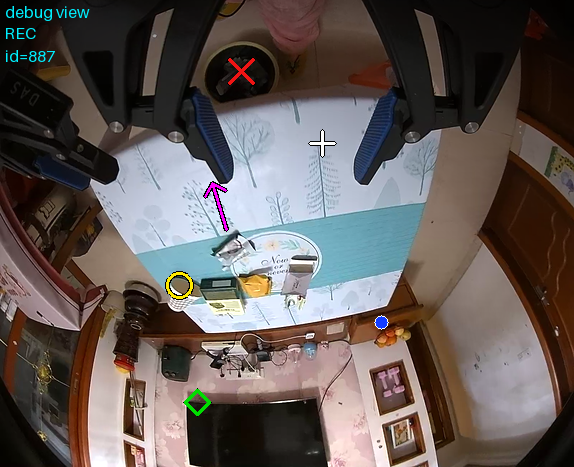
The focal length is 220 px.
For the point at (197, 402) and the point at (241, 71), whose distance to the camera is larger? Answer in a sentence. The point at (197, 402) is the more distant one.
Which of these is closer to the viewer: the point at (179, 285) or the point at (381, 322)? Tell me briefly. The point at (179, 285), by the look of it.
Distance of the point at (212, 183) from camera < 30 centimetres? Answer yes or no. no
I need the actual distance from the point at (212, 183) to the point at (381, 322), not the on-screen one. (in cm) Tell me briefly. ~138.5 centimetres
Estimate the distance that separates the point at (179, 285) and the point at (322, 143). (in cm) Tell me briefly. Estimated: 45.1 centimetres.
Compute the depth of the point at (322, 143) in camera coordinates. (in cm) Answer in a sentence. I'd estimate 33.0 centimetres.
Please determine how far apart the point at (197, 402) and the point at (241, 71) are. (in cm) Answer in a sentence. I'd say 232.6 centimetres.
